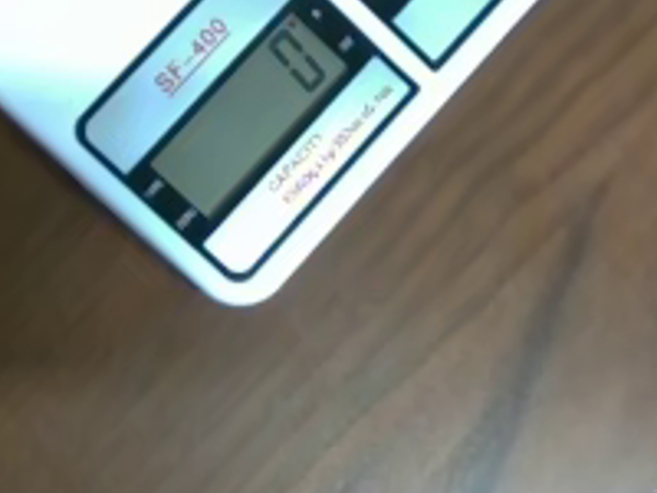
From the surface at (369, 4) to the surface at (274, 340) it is 9 cm.
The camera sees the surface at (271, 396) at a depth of 27 cm.
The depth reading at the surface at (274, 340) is 27 cm.
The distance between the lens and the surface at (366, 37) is 27 cm.
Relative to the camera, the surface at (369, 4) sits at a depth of 27 cm.
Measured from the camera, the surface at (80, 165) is 25 cm away.
